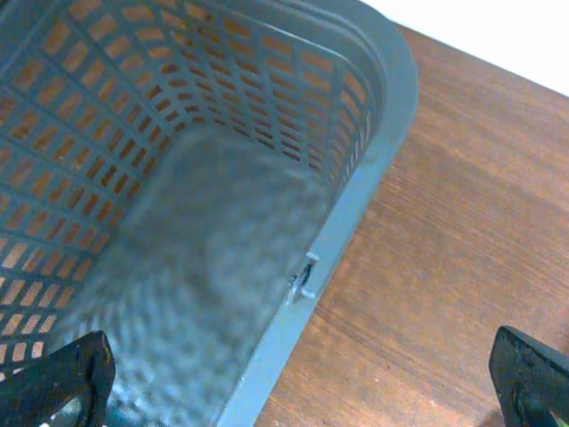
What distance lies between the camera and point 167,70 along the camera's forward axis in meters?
0.416

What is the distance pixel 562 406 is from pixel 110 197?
46.2cm

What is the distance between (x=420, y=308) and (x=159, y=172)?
1.201 feet

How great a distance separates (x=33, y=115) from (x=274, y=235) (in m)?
0.262

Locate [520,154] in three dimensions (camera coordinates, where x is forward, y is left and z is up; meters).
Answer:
(0.480, -0.307, 0.076)

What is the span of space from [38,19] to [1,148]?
106mm

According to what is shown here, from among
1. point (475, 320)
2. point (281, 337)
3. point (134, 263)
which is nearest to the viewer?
point (281, 337)

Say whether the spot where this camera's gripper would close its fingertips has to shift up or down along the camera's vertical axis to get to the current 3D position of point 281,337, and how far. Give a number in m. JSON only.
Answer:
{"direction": "down", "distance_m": 0.029}

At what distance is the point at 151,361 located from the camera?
44.8 centimetres

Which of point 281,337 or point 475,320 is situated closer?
point 281,337

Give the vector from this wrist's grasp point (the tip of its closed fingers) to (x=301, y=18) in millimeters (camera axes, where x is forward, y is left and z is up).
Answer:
(158, -7, 162)

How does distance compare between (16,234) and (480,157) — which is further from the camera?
(480,157)

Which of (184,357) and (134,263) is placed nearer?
(184,357)

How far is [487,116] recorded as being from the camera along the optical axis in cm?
50.0

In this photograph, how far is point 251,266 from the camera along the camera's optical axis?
0.459 m

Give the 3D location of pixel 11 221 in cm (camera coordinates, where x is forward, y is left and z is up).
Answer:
(35.4, 24.3, -0.7)

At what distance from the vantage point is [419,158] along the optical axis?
499mm

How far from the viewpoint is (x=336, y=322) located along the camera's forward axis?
1.508 ft

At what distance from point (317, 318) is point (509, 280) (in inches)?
9.23

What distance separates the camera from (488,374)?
42.1 centimetres

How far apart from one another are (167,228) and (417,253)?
1.022ft

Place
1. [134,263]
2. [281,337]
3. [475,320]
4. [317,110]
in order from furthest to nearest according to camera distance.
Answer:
[134,263] → [475,320] → [317,110] → [281,337]

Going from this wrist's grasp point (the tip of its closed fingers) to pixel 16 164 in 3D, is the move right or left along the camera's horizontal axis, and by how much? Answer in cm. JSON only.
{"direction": "left", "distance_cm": 22.1}

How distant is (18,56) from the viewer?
0.273 m

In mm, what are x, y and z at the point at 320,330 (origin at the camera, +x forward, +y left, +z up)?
(460, -44, -140)

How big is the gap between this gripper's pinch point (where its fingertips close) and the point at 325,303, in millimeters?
383

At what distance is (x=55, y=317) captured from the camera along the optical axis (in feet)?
1.532
